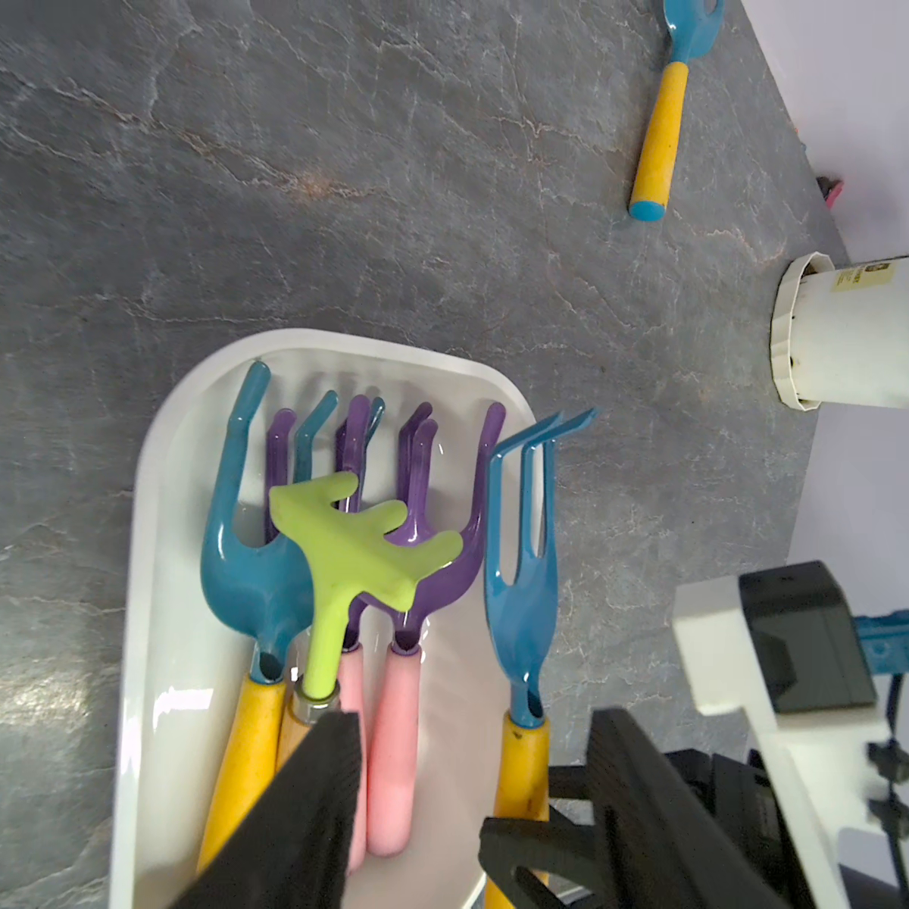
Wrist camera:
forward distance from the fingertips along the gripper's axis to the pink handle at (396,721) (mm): 102
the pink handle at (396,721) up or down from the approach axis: down
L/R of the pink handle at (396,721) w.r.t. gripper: left
